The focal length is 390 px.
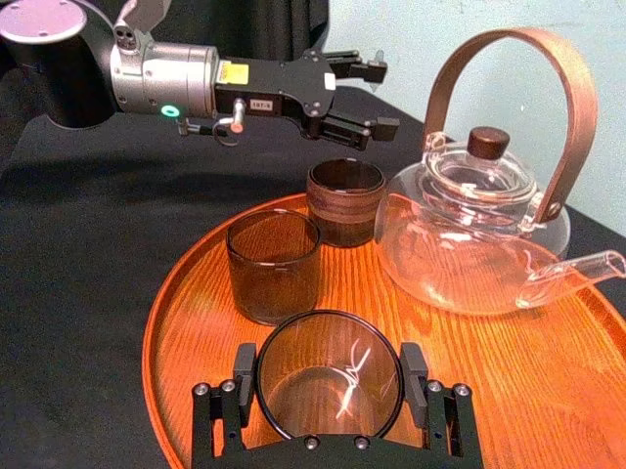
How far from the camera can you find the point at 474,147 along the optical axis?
0.265m

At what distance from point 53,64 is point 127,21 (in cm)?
6.5

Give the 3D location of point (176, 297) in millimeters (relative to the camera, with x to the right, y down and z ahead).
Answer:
(-106, 44, 293)

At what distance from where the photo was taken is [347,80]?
85.2 centimetres

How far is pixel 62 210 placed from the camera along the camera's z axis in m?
0.400

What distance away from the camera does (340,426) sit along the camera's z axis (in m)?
0.188

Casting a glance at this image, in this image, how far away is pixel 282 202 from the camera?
1.289ft

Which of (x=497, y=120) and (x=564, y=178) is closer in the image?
(x=564, y=178)

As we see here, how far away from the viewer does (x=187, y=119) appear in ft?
1.160

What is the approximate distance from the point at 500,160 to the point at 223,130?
8.72 inches

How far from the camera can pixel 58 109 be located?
0.981ft

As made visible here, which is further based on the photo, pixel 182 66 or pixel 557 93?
pixel 557 93

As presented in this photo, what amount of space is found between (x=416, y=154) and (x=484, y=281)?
1.034 feet

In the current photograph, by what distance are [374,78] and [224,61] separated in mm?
136

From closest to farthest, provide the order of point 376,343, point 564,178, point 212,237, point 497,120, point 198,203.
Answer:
point 376,343, point 564,178, point 212,237, point 198,203, point 497,120

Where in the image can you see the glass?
(328, 386)

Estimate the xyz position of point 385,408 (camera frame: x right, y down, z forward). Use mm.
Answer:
(33, 79, 179)

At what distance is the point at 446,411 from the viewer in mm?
153
